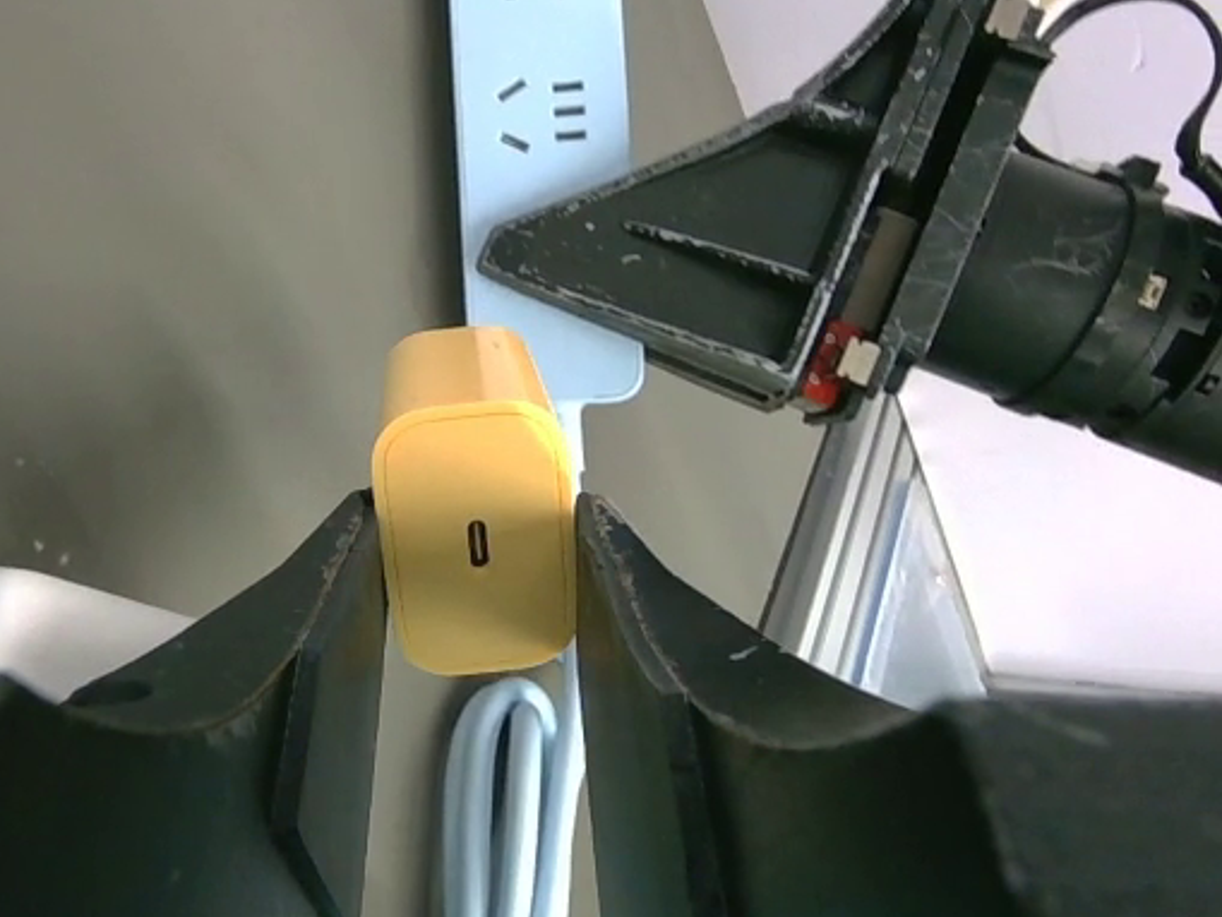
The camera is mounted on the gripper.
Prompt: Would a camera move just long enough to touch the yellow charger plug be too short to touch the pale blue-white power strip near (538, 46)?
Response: Yes

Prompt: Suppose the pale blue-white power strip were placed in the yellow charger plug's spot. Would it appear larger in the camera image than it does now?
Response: Yes

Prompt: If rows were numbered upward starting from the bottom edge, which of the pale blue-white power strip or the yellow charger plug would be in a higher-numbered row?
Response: The pale blue-white power strip

